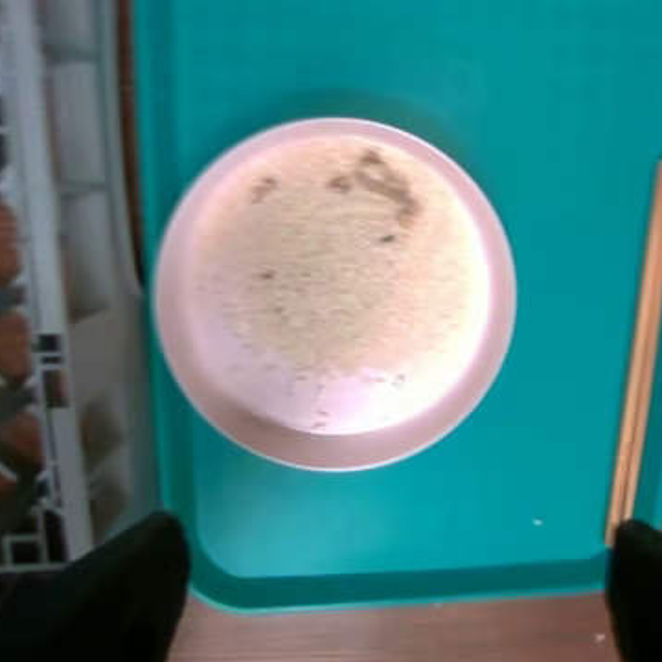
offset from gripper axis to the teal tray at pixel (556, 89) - 8.4cm to the right, 4.9cm up
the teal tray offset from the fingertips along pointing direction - 27.7cm
